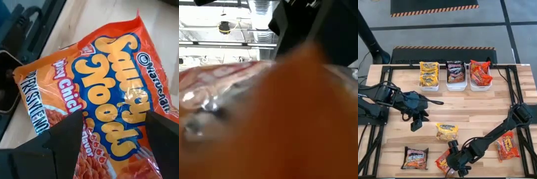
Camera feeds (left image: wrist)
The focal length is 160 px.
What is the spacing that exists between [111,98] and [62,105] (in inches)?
1.22

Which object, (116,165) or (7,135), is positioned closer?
(116,165)

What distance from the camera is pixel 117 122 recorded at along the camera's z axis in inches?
3.80

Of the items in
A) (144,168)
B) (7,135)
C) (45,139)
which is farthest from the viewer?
(7,135)

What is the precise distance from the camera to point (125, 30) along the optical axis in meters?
0.11

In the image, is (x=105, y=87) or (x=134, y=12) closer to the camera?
(x=105, y=87)

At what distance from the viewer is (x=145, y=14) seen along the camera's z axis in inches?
6.22

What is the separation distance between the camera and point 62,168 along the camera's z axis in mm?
69

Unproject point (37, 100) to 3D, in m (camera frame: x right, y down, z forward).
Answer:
(-0.033, 0.007, 0.106)

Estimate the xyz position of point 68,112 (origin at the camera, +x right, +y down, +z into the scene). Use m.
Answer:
(-0.012, 0.014, 0.101)

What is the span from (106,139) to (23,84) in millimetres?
66

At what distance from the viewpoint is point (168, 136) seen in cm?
7.5

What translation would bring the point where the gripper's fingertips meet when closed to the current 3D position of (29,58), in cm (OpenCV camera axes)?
(-7.1, -4.6, 3.9)

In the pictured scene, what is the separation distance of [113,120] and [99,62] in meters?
0.04

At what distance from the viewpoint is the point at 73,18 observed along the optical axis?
15.9 cm

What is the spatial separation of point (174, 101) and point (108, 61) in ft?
0.27

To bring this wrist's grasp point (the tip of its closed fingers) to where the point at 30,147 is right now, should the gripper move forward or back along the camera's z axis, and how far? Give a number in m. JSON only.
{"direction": "back", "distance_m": 0.047}

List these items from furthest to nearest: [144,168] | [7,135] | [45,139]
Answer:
[7,135] → [144,168] → [45,139]

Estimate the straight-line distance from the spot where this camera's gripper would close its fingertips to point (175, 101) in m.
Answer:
0.07

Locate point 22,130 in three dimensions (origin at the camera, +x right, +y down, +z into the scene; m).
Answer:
(-0.057, 0.035, 0.142)

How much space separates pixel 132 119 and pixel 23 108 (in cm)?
9.5

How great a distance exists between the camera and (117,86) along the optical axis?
0.10 m

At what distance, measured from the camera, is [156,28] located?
0.15 m

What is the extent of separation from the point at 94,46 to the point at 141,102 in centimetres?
4.7

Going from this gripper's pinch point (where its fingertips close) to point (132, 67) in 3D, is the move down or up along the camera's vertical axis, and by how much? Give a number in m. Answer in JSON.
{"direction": "up", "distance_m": 0.032}

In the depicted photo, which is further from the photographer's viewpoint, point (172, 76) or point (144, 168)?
point (172, 76)

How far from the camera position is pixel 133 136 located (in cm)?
9.5
